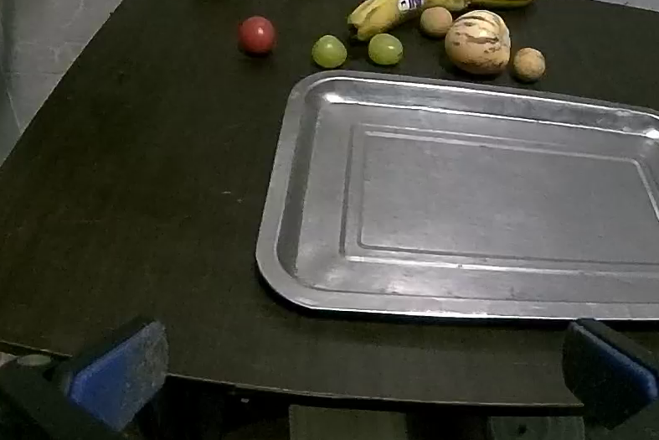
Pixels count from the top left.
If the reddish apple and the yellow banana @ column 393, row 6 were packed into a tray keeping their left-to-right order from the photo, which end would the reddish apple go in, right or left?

left

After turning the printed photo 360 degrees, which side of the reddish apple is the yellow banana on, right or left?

right

